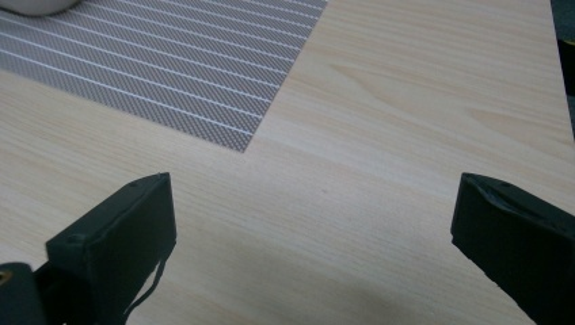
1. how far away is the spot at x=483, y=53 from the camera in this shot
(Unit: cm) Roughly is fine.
20 cm.
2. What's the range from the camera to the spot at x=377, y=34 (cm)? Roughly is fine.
21 cm.
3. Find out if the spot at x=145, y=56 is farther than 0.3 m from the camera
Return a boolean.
False
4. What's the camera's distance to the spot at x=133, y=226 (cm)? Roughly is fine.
7 cm.
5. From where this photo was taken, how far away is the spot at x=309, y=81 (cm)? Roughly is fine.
18 cm.
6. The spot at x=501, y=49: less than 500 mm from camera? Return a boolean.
True
